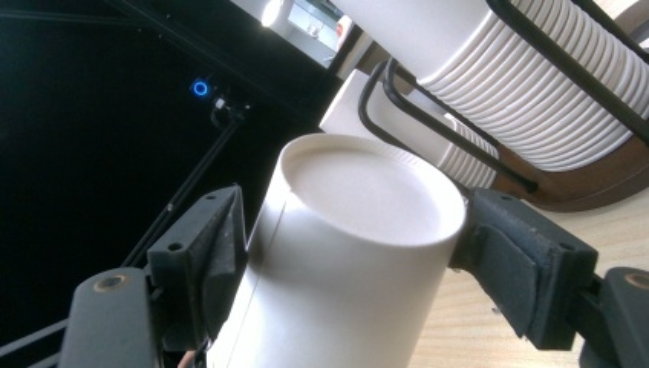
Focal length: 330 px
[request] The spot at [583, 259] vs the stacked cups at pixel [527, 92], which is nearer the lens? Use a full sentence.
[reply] Comparing how far the spot at [583, 259] and the stacked cups at pixel [527, 92] are from the camera, the nearer is the spot at [583, 259].
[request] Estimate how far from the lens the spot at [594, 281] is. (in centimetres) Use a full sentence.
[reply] Seen from the camera, the spot at [594, 281] lies at a depth of 6.6 centimetres.
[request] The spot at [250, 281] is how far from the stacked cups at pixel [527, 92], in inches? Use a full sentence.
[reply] A string stretched from the stacked cups at pixel [527, 92] to the spot at [250, 281] would measure 6.4 inches.
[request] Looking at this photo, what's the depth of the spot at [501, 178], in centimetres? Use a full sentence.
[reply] The z-distance from the camera to the spot at [501, 178] is 24.3 centimetres.
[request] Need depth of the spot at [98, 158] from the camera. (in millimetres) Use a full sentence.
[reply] Relative to the camera, the spot at [98, 158] sits at a depth of 1262 millimetres.
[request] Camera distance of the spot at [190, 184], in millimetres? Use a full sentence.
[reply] The estimated depth of the spot at [190, 184] from the camera is 1378 millimetres.
